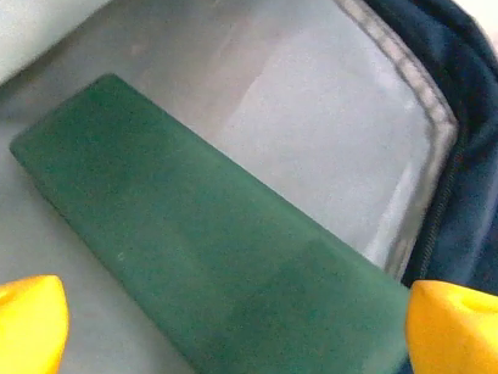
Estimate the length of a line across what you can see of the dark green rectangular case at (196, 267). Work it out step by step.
True size ~ 6.4 cm
Opposite edges: (156, 322), (259, 182)
Apparent size = sqrt((259 - 156)**2 + (322 - 182)**2) = 174 px
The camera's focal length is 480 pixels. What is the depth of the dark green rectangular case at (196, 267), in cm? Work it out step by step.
Distance = focal length * true size / apparent size = 480 * 6.4 / 174 = 17.7 cm
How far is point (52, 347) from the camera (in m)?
0.089
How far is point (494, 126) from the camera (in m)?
0.203
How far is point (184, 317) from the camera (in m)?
0.168
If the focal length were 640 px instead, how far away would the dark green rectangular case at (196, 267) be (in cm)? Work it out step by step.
Distance = focal length * true size / apparent size = 640 * 6.4 / 174 = 23.5 cm
